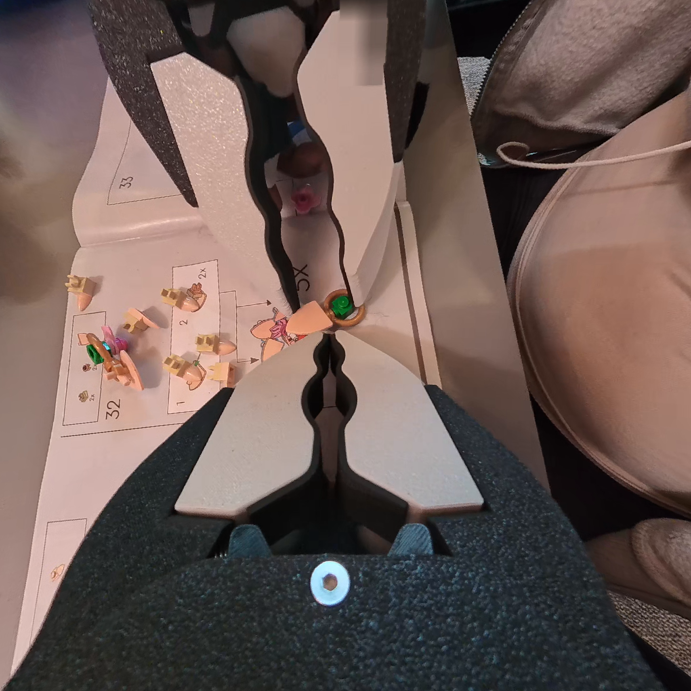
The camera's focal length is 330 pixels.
> How far does the camera sit from the open instruction booklet at 96,472? Roughly is fine.
14 centimetres
> Relative to the camera, is the point at 227,305 farther off than the point at 631,32? Answer yes or no.
No
> how far away is the point at 554,62 from the camera in this shot
Roughly is fine.
22 centimetres
